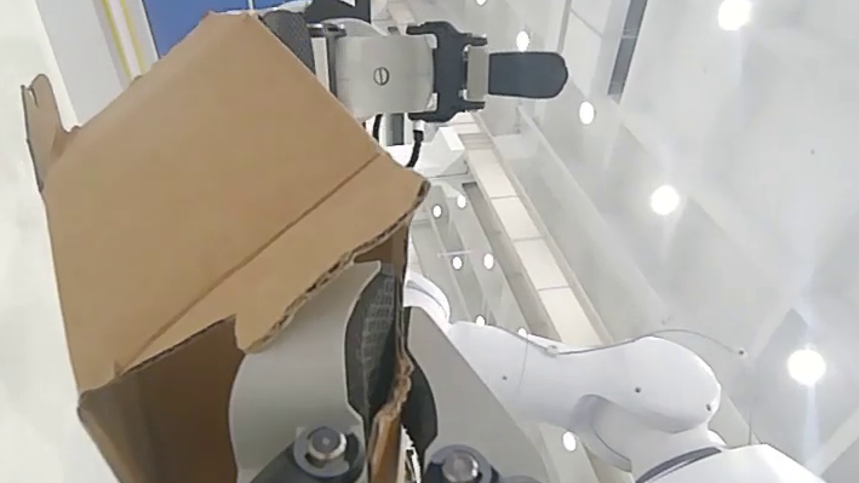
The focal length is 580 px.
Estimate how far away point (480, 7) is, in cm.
718.7
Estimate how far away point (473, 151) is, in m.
7.404
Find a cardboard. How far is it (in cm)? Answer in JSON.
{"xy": [218, 193], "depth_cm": 12.3}
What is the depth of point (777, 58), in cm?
418.1
